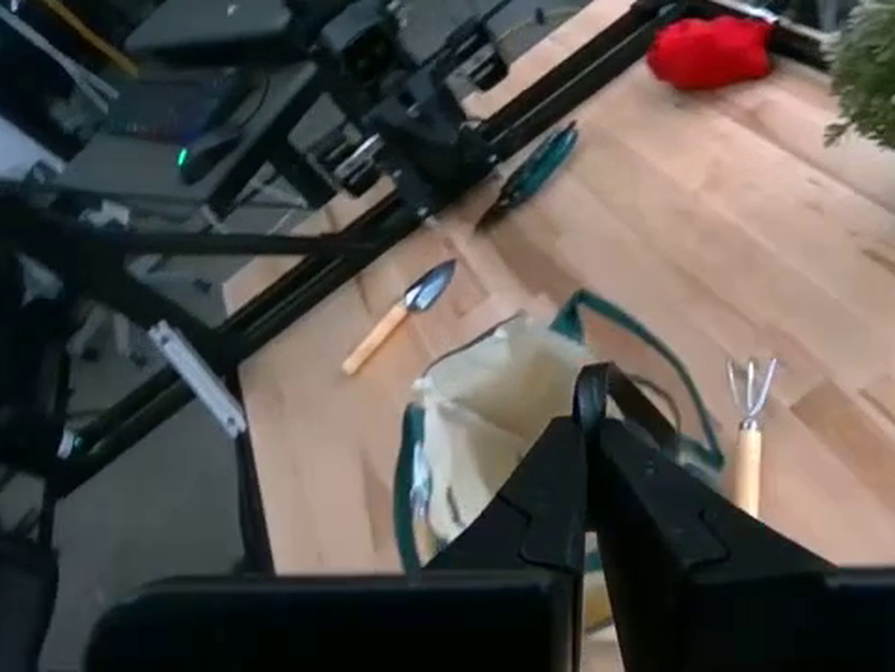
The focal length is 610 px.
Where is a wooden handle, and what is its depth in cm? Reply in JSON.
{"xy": [396, 316], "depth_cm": 68.2}
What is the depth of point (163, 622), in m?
0.034
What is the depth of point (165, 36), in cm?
124.4
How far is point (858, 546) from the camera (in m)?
0.384
